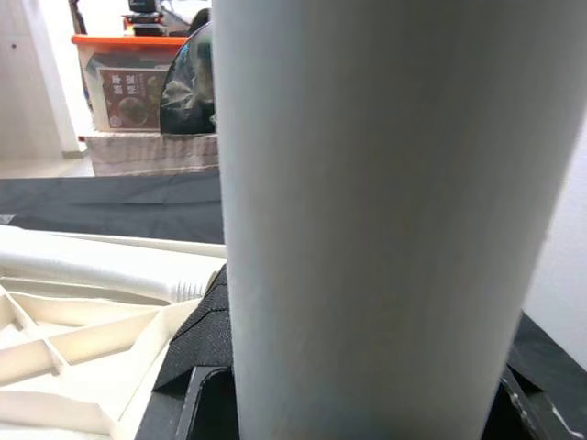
The distance from the camera to point 181,147 is 109.4 cm.
The camera is separated from the leg at 368,211 by 4.5 cm.
Measured in 3D, the distance from point 156,74 to the leg at 368,211 is 116.3 cm.
The range from the camera to point 199,151 is 109.8 cm.
The distance from the camera to point 571,302 is 35.3 cm.
